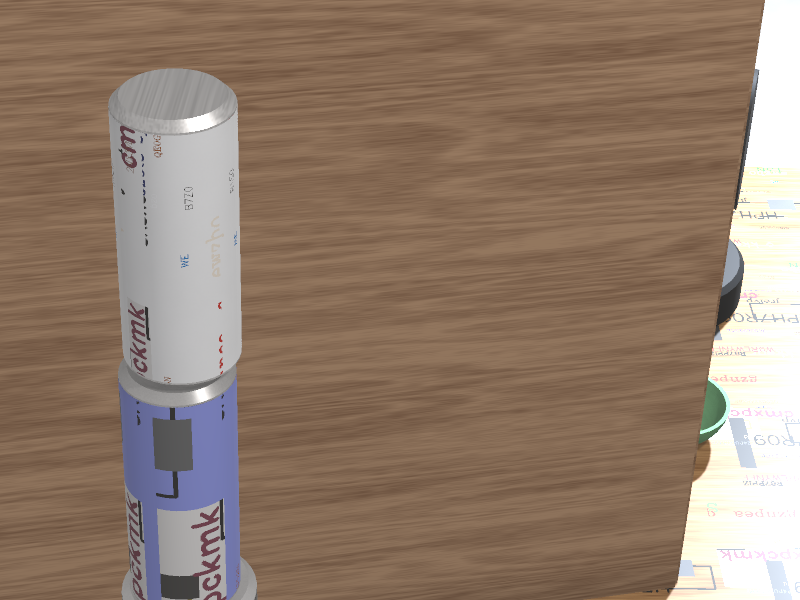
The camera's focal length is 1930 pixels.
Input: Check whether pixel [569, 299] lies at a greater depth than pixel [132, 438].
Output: yes
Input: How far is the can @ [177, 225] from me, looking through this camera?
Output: Somewhere near 800 millimeters.
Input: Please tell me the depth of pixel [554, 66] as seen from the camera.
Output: The depth is 998 millimeters.
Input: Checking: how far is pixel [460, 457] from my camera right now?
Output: Looks like 1133 millimeters.
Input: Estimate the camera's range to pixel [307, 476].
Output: 1115 millimeters, roughly.
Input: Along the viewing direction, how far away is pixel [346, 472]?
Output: 1120 millimeters or so.
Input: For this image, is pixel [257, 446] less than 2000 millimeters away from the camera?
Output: yes
